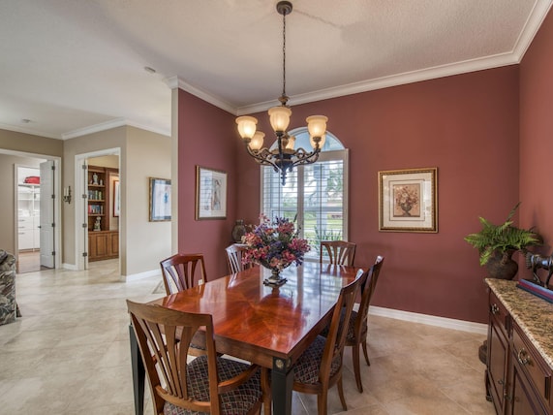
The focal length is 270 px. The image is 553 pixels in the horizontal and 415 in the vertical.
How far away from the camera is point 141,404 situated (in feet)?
4.89

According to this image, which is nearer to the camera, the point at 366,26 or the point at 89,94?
the point at 366,26

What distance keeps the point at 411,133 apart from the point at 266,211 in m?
2.28

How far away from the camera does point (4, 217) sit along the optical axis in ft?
21.6

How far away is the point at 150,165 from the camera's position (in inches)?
217

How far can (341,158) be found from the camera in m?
3.66

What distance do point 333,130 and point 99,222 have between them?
21.3 ft

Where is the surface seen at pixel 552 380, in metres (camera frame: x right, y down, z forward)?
(0.93, 0.58, 0.87)

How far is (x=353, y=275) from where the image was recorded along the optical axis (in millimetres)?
2461

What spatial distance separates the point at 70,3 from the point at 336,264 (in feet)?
11.0

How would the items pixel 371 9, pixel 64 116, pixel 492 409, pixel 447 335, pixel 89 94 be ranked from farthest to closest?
pixel 64 116, pixel 89 94, pixel 447 335, pixel 371 9, pixel 492 409

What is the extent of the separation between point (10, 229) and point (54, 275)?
7.77 feet

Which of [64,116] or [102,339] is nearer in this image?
[102,339]

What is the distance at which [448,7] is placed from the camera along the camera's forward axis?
7.08 ft

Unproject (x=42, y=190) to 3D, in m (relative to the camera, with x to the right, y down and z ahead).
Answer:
(-5.41, -0.39, 6.45)

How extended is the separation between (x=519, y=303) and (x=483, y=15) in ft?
7.73

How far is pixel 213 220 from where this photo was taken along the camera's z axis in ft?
13.2

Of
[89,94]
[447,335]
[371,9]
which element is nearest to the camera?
[371,9]

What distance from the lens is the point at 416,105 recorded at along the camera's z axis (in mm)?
3220

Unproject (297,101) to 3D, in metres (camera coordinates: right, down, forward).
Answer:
(0.32, -1.55, 3.94)

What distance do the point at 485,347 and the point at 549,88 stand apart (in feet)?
7.22

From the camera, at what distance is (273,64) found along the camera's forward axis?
3.09m
